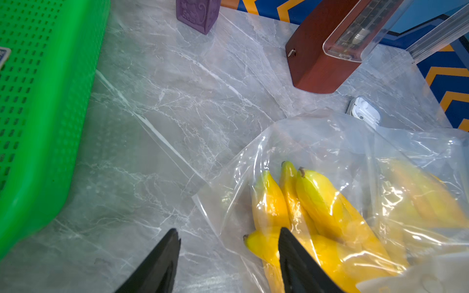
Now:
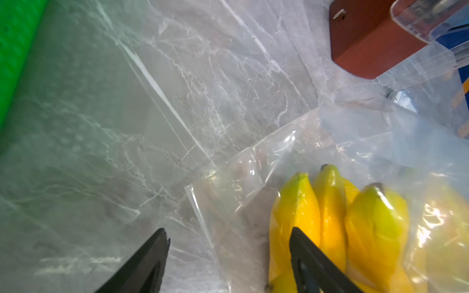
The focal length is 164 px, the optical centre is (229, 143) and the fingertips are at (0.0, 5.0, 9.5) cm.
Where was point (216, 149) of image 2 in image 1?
[210, 173]
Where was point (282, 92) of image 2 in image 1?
[255, 121]
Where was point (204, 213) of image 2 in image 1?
[208, 212]
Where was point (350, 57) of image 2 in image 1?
[307, 82]
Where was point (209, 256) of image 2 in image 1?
[215, 256]
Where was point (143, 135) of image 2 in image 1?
[156, 173]
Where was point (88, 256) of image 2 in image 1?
[129, 265]
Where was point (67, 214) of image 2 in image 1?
[113, 236]
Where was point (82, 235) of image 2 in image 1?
[124, 250]
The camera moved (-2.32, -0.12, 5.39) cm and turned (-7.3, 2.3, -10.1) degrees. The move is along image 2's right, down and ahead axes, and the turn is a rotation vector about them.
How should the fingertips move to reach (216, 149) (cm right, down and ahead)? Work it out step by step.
Same point in image 1: (210, 173)
Lens distortion: small
With the camera's turn undone = (210, 173) rotated by (7.3, -2.3, 10.1) degrees = (201, 148)
Disparity in x = 201 - 216 = -15 px
Pixels from centre = 201 - 229 = -28 px
Depth = (focal length * move right - pixels from centre * move ahead) / disparity = (164 * (-2.32) - (-28) * 5.39) / (-15) = (-380.48 - (-150.92)) / (-15) = -229.56 / (-15) = 15.3 cm
Right of the camera = (x - centre x) * depth / focal length = (216 - 229) * 15.3 / 164 = -1.2 cm
Down from the camera = (y - centre y) * depth / focal length = (149 - 143) * 15.3 / 164 = 0.6 cm
From the fingertips = (right, down, depth) - fingertips = (-1.2, 0.6, 15.3) - (0.0, 5.0, 9.5) = (-1.2, -4.4, 5.8) cm
Is that point where the fingertips would close? no
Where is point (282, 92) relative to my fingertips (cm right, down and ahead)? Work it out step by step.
Same point in image 1: (255, 121)
Lens distortion: small
With the camera's turn undone = (255, 121) rotated by (7.3, -2.3, 10.1) degrees = (254, 104)
Disparity in x = 254 - 282 = -28 px
Pixels from centre = 254 - 229 = 25 px
Depth = (focal length * move right - pixels from centre * move ahead) / disparity = (164 * (-2.32) - 25 * 5.39) / (-28) = (-380.48 - 134.75) / (-28) = -515.23 / (-28) = 18.4 cm
Right of the camera: about 5.9 cm
Down from the camera: about -5.3 cm
From the fingertips = (right, down, depth) - fingertips = (5.9, -5.3, 18.4) - (0.0, 5.0, 9.5) = (5.9, -10.3, 8.9) cm
Is that point where the fingertips would close? no
